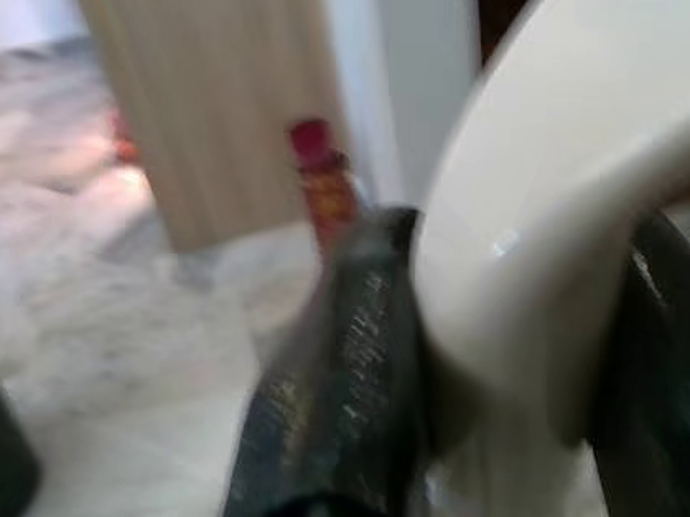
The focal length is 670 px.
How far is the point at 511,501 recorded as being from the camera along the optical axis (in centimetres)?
8.3

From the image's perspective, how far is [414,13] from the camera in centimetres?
91.6

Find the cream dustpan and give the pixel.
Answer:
(601, 145)

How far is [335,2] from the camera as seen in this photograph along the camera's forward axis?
1133 mm

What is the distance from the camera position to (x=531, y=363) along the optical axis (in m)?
0.06
